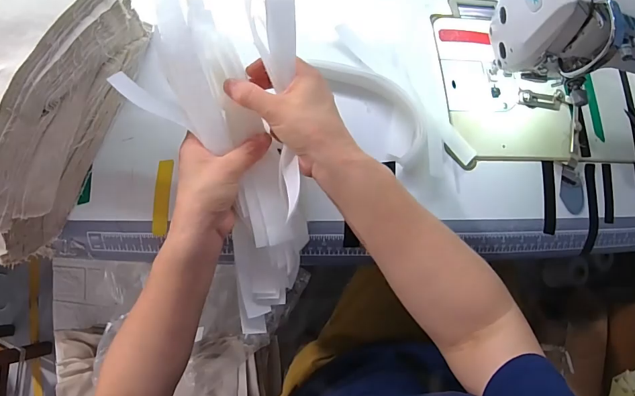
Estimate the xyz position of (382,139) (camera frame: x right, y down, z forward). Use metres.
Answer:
(0.071, -0.062, 0.436)

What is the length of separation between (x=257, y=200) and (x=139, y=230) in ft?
0.511

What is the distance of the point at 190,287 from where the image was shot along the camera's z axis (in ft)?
1.123

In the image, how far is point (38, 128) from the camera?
0.298m

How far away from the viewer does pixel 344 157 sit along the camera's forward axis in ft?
1.078

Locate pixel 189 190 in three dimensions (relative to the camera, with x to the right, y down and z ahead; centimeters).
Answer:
(-10.9, -0.6, 34.0)

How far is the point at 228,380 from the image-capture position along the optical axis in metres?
0.660

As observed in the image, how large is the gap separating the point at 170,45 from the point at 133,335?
0.258 meters

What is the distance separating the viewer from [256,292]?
400mm

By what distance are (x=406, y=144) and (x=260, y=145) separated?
0.160 metres

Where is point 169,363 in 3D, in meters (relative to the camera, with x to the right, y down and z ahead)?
(-0.129, 0.155, 0.342)

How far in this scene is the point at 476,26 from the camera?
0.462 m

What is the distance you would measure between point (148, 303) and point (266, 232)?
12.3 centimetres

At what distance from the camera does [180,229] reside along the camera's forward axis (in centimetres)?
33.5

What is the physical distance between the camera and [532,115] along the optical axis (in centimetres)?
43.9

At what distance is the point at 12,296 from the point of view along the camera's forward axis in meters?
1.083

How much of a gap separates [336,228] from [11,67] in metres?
0.346
